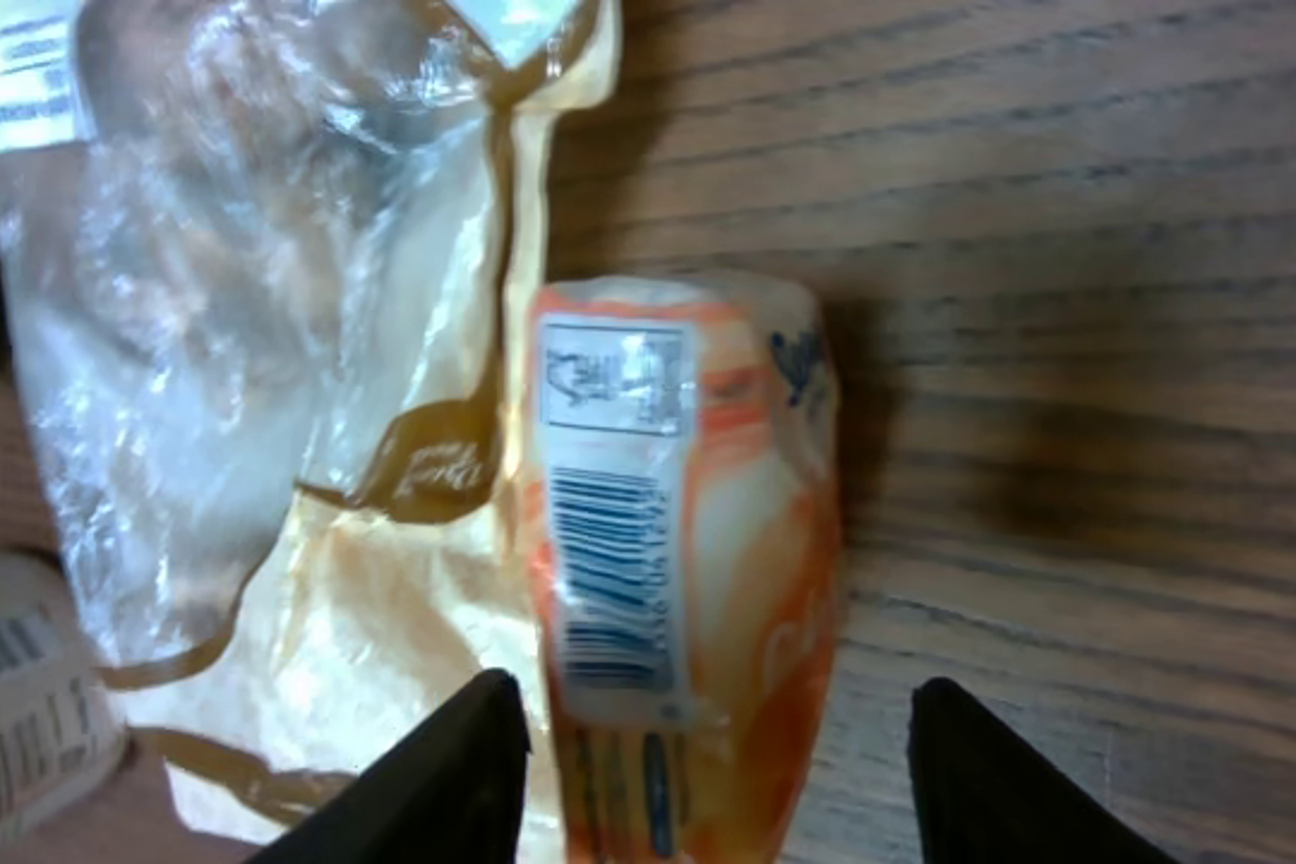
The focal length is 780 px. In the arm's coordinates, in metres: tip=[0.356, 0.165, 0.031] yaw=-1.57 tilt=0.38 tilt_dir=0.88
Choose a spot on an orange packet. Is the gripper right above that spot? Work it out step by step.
Orange packet: pixel (682, 553)
Spot straight below the gripper: (732, 714)
Error right in the picture ≈ -0.002 m
Error up in the picture ≈ 0.024 m
Picture right, in the arm's axes = (cos(yaw), sin(yaw)) = (cos(-1.57), sin(-1.57)) = (0.001, -1.000)
Picture up, in the arm's axes = (-sin(yaw), cos(yaw)) = (1.000, 0.001)
Move = error right × picture right + error up × picture up = -0.002 × (0.001, -1.000) + 0.024 × (1.000, 0.001) = (0.024, 0.002) m
Goal = tip + move = (0.356, 0.165) + (0.024, 0.002) = (0.380, 0.167) m
Length of the move = √(0.024² + 0.002²) = 0.024 m
Lined up (within 0.02 m)? 0.024 ≥ 0.02, so no
